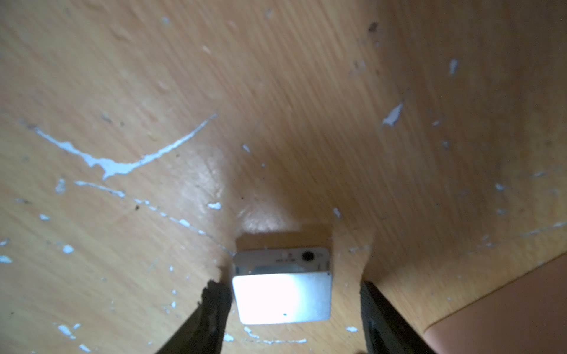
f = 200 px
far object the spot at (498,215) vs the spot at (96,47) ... spot at (498,215)
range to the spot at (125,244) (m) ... 0.08
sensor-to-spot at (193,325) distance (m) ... 0.07
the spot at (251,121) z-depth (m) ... 0.06
